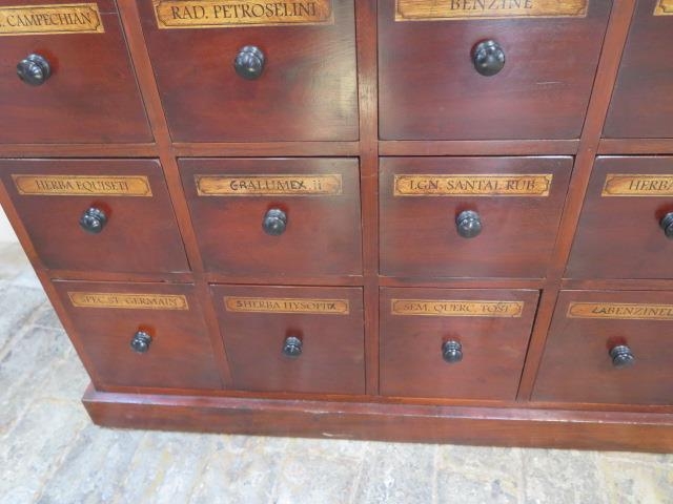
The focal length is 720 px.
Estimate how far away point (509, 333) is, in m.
0.82
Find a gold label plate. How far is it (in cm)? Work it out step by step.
Location: (471, 184)
Edges: (393, 188), (549, 184)
Size in the image = √((549 − 393)² + (188 − 184)²) = 156 px
Real size ≈ 15.2 cm
Depth = focal length × real size ÷ size in the image = 720 × 15.2 ÷ 156 = 70.2 cm
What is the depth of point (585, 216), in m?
0.71
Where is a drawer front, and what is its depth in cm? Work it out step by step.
Location: (468, 208)
Edges: (382, 223), (561, 206)
Size in the image = √((561 − 382)² + (223 − 206)²) = 180 px
Real size ≈ 18.0 cm
Depth = focal length × real size ÷ size in the image = 720 × 18.0 ÷ 180 = 72.0 cm
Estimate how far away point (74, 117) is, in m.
0.70
